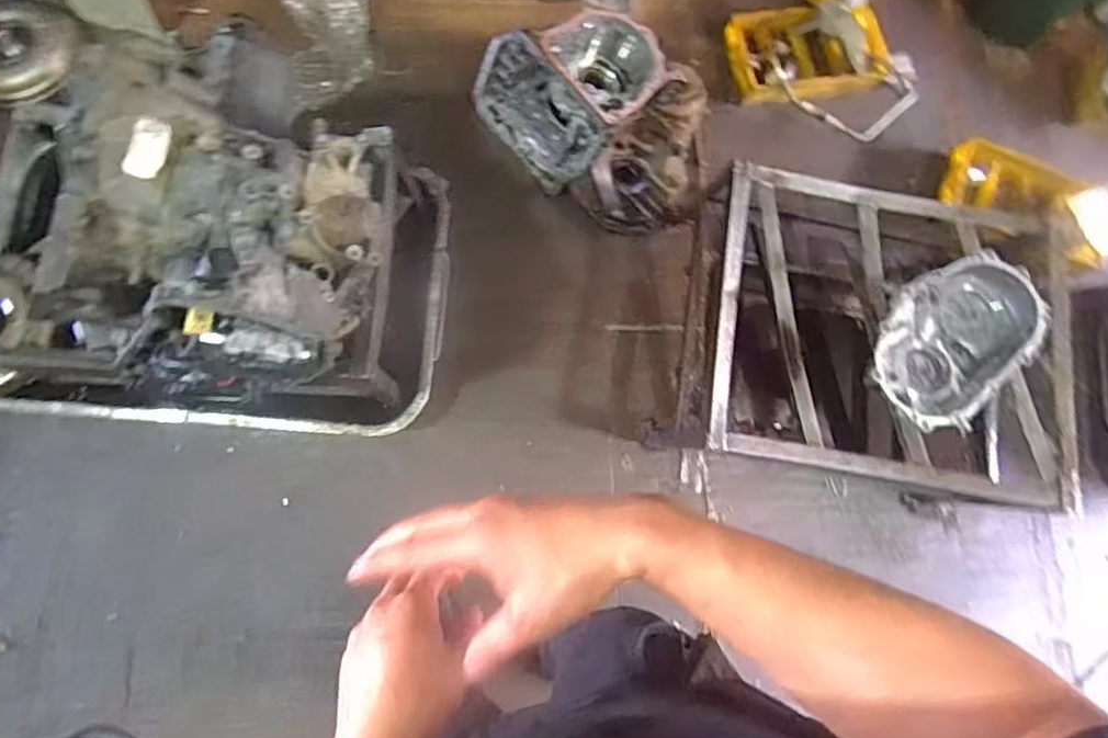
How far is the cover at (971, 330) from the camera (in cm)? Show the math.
Opposite edges: (1020, 267), (892, 404)
True size ≈ 28.8 cm
Size in the image = √((1020 − 892)² + (404 − 267)²) = 187 px
Focal length ≈ 690 px
Depth = focal length × true size / size in the image = 690 × 28.8 / 187 = 106.3 cm
